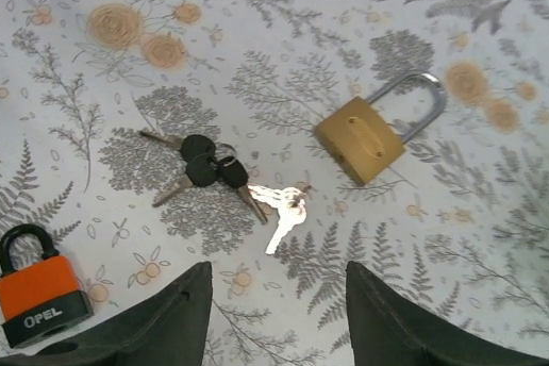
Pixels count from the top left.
Q: Making a two-panel strip of the orange padlock located at x=42, y=299 and the brass padlock located at x=359, y=138 arranged as they are in the photo, which panel goes on the left, the orange padlock located at x=42, y=299 or the brass padlock located at x=359, y=138?
A: the orange padlock
Q: To swap the places of the black-headed key located at x=193, y=145 and the brass padlock located at x=359, y=138, which way in the image must the black-headed key located at x=193, y=145 move, left or right?
A: right
Q: If a crop box centered on the black-headed key located at x=193, y=145 were slid until it was centered on the orange padlock located at x=42, y=299, would it slide right or left?
A: left
